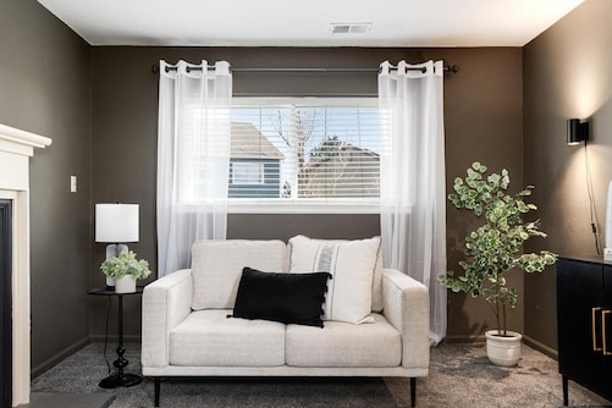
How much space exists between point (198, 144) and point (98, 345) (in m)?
1.80

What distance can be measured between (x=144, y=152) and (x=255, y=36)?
1.29m

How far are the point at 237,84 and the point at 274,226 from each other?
3.94 feet

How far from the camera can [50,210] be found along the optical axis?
335 centimetres

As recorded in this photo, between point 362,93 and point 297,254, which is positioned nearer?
point 297,254

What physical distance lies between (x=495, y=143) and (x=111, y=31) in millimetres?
3171

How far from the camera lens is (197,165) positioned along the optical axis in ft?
12.6

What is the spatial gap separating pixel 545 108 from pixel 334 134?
161cm

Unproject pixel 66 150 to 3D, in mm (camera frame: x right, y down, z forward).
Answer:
(-1766, -390, 3595)

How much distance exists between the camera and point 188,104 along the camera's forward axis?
153 inches

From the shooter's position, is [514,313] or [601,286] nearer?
[601,286]

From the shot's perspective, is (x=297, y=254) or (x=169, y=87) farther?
(x=169, y=87)

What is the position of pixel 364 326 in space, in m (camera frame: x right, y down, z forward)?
(0.32, 0.68, 2.72)

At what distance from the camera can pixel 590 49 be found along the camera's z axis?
10.8 ft

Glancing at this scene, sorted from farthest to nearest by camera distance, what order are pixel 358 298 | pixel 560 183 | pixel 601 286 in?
pixel 560 183 > pixel 358 298 > pixel 601 286

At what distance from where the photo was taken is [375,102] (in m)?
4.13

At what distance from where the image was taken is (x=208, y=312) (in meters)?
3.03

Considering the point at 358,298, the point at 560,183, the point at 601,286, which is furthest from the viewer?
the point at 560,183

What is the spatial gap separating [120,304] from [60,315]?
75 centimetres

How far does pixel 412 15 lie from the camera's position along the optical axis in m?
3.48

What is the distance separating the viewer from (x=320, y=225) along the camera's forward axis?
4.05 meters

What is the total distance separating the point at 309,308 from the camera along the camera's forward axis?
9.07 ft

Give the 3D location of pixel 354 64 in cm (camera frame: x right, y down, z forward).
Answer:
(40, -115, 412)
